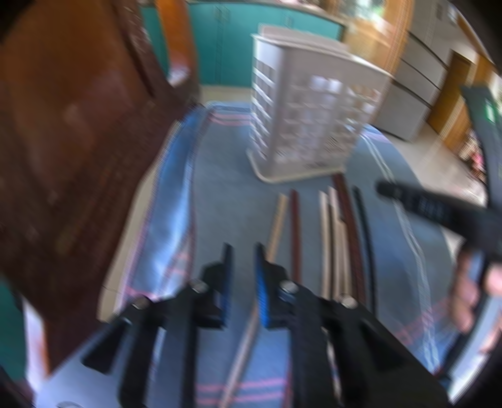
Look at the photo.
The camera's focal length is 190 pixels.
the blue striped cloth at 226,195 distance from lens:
8 inches
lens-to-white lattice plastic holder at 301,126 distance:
8 inches
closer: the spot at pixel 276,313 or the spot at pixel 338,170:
The spot at pixel 276,313
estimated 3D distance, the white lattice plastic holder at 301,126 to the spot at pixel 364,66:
4 inches
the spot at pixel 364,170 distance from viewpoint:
10 inches
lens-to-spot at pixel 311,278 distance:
6 inches
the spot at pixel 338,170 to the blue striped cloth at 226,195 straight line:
6 inches
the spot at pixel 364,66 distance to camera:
5 inches
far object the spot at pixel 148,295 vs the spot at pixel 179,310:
The spot at pixel 148,295
